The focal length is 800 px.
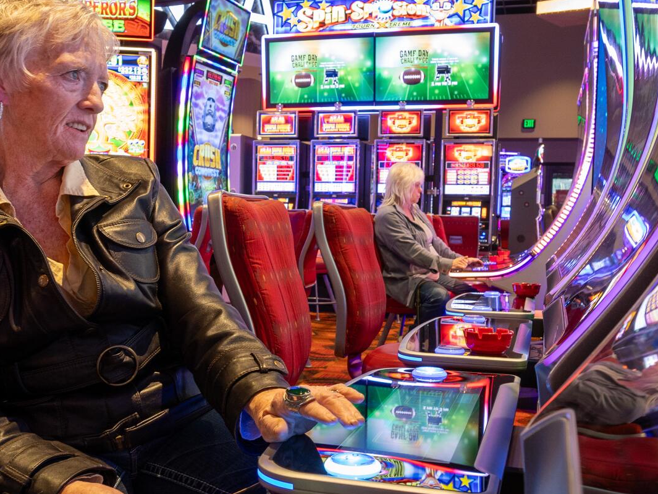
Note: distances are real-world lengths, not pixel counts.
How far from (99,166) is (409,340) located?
67cm

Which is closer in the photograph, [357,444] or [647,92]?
[357,444]

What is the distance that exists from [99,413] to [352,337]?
60.0 inches

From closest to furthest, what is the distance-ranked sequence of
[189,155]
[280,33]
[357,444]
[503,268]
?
[357,444], [503,268], [189,155], [280,33]

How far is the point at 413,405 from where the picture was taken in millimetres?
1014

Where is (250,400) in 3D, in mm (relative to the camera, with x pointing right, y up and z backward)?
(-115, -225, -1152)

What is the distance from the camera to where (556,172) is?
529 inches

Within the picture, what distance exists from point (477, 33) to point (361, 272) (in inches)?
218

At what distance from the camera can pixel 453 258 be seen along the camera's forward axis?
184 inches

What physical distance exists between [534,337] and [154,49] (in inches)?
156

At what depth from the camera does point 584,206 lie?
3.21 m

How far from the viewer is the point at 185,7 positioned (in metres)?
9.71

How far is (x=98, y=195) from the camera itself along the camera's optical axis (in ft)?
4.13

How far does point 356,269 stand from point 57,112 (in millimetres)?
1559

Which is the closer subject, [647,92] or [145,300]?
[145,300]

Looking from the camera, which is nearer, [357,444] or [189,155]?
[357,444]

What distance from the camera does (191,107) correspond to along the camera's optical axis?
523cm

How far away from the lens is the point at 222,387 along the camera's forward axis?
1.19m

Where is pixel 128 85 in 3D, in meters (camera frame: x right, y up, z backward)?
(-1.27, 1.02, -4.97)

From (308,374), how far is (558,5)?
7981 millimetres

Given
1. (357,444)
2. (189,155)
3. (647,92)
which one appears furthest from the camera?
(189,155)

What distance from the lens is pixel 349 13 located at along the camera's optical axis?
27.5ft

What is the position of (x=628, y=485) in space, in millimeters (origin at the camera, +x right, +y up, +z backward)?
(175, -140, -479)
